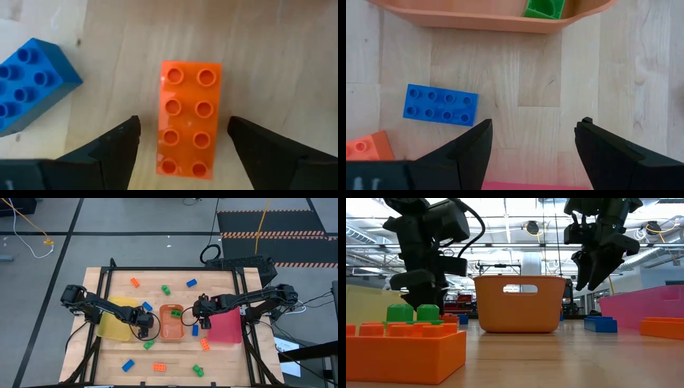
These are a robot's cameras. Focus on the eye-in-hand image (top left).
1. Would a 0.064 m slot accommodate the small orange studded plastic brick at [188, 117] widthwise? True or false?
True.
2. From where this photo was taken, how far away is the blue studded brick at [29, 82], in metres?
Its depth is about 0.092 m.
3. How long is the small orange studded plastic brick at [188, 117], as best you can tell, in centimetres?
I'd guess 5.5 cm.
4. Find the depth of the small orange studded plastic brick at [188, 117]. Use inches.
That's 3.2 in.
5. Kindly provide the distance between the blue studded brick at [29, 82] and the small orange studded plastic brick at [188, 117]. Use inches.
~3.5 in
